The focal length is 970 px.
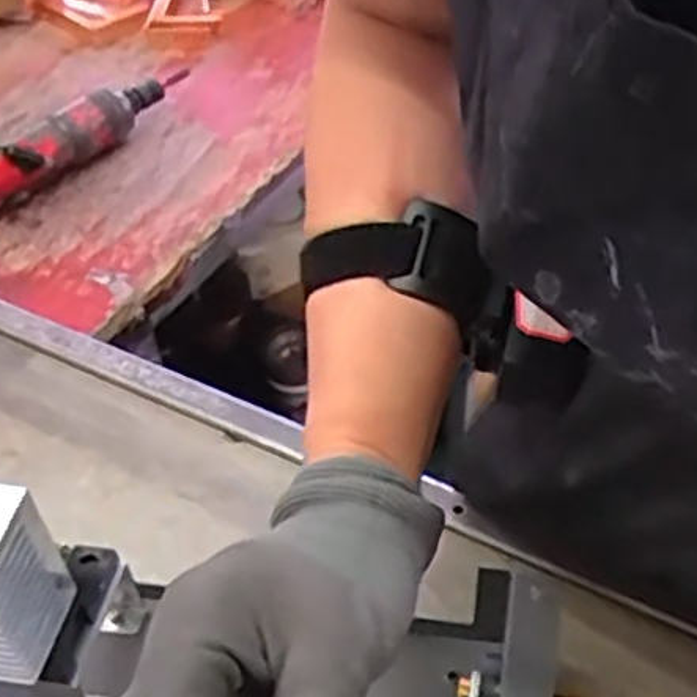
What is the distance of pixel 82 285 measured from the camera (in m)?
0.691

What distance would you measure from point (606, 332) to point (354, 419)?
118mm

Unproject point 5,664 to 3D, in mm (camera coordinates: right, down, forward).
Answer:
(-128, 118, 352)

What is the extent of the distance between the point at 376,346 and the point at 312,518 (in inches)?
2.66

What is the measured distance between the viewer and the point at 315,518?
0.998 ft

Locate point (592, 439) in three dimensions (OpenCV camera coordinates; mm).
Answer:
(90, 34, 353)

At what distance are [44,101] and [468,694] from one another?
73.1 cm

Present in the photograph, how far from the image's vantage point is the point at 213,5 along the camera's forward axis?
3.298 ft

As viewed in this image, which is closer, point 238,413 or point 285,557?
point 285,557

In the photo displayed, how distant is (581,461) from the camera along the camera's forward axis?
0.362m

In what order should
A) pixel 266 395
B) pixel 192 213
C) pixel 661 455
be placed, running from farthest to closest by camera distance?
pixel 266 395 > pixel 192 213 > pixel 661 455

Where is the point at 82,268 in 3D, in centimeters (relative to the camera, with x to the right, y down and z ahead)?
(-19.0, -5.5, 70.9)

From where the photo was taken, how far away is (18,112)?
0.893m

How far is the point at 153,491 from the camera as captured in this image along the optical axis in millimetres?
533

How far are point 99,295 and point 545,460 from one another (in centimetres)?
39.5

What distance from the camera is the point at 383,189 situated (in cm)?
36.0

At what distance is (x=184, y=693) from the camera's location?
0.248m

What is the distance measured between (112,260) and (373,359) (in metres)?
0.420

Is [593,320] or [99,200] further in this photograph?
[99,200]

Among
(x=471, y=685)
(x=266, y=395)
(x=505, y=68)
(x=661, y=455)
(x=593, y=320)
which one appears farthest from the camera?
(x=266, y=395)

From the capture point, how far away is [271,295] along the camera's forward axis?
119.9 cm

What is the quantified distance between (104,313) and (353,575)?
42.0 centimetres
